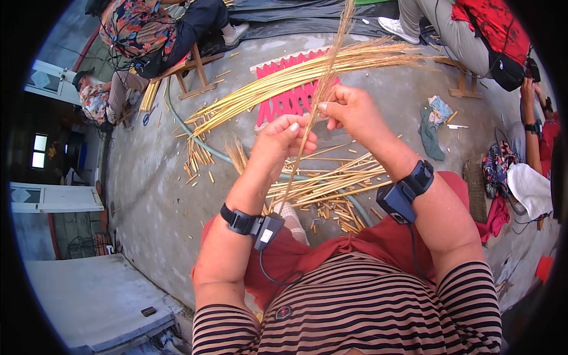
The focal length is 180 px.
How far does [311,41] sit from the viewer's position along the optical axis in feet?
2.510

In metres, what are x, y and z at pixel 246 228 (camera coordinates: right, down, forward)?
(-0.068, 0.082, 0.280)

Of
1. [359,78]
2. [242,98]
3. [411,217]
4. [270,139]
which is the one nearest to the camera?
[411,217]

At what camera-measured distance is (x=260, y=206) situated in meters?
0.296

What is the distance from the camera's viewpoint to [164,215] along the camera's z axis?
983 millimetres

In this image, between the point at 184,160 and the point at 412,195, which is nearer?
the point at 412,195

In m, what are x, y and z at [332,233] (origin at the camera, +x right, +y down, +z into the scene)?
(0.178, 0.230, 0.706)

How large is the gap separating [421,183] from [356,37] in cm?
93.2

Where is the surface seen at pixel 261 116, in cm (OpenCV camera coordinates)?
(-7.8, -17.3, 49.5)

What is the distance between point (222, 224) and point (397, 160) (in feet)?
0.907

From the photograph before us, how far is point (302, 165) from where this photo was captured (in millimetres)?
743

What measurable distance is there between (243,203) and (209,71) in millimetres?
1086

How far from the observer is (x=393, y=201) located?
0.206 metres

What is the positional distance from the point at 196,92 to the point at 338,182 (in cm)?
99.6

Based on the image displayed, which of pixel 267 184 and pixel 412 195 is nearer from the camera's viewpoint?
pixel 412 195

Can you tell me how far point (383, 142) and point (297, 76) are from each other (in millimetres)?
363

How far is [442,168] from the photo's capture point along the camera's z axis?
571 mm

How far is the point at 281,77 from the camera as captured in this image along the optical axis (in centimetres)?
48.2

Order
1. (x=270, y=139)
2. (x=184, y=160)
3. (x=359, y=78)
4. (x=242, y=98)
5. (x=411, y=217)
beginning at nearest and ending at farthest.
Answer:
(x=411, y=217), (x=270, y=139), (x=242, y=98), (x=359, y=78), (x=184, y=160)

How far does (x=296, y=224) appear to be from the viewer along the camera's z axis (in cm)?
68.3

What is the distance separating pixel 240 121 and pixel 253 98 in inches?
13.73

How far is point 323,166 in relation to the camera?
73.9 cm
